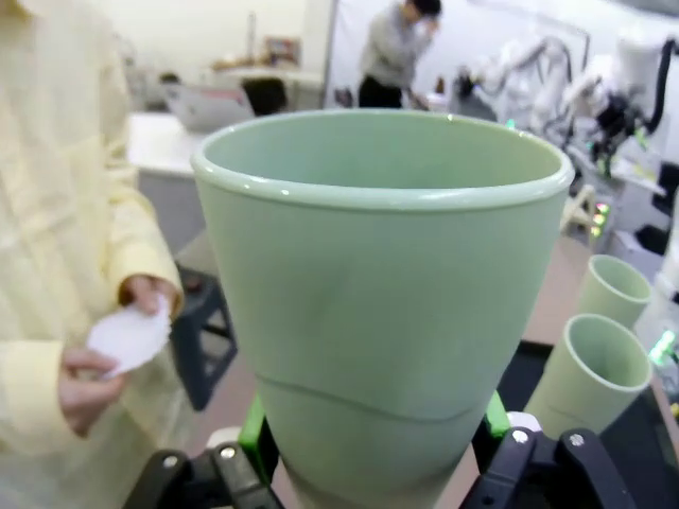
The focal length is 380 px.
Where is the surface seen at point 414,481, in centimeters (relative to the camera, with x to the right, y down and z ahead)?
(2.0, 5.9, 9.8)

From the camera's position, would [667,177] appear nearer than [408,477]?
No

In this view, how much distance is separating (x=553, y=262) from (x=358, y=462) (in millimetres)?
725

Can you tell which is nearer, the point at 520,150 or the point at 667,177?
the point at 520,150

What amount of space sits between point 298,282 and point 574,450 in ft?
0.282

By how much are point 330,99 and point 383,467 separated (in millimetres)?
2869

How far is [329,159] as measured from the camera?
116 millimetres

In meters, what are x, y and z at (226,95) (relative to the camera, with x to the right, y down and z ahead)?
(-0.350, -0.525, 1.007)

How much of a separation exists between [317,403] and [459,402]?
0.031m

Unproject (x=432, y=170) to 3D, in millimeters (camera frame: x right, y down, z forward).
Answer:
(27, -32, 114)

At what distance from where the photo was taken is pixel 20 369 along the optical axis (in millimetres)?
219

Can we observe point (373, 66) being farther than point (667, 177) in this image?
No

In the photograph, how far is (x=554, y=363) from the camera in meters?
0.264

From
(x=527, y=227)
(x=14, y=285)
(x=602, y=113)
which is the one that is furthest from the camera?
(x=602, y=113)

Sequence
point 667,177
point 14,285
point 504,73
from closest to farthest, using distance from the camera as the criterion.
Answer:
point 14,285 → point 504,73 → point 667,177

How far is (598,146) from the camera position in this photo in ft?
1.899

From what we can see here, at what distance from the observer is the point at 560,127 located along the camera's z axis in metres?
2.388

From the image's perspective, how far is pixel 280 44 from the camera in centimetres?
393.5

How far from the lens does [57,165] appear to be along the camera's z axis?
0.288 metres

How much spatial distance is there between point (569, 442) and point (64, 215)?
413 mm

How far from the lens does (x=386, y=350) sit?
0.066m

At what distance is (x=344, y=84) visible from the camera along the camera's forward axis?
256.9cm

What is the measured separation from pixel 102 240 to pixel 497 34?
2877 mm
